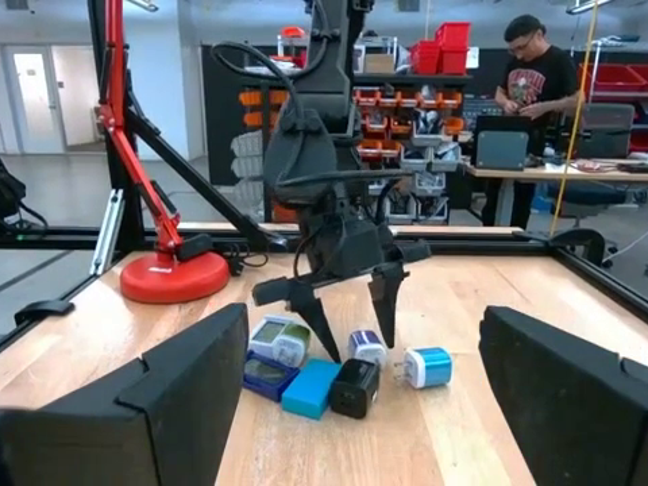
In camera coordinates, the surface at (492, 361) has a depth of 3.9 inches.
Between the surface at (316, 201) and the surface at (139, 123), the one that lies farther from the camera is the surface at (139, 123).
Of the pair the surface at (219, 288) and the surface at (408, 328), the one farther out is the surface at (219, 288).
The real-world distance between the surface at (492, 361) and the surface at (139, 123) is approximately 27.5 inches.
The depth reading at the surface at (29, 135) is 202.6 inches.
